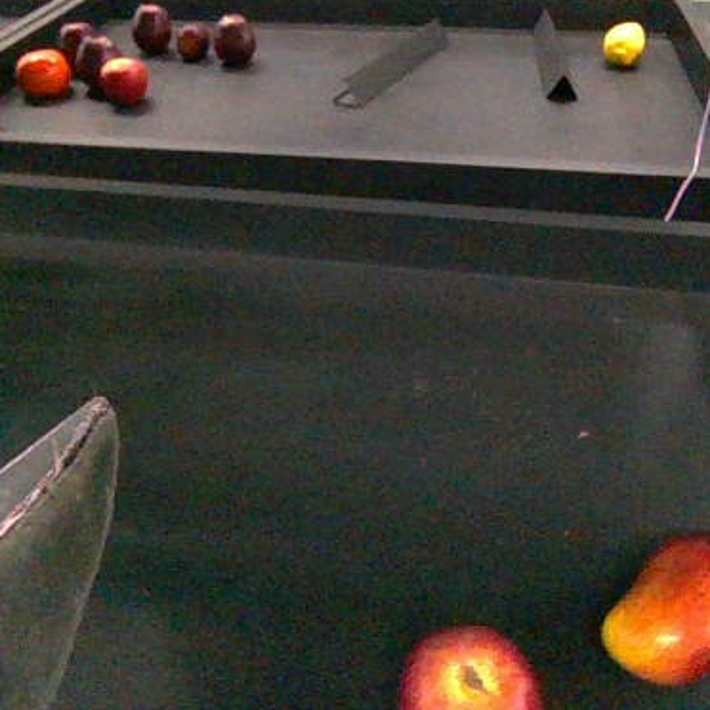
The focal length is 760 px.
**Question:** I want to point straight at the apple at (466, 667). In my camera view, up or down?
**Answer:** down

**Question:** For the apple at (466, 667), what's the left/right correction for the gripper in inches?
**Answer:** 1.8 inches right

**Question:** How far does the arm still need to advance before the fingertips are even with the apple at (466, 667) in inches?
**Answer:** ~6.6 inches

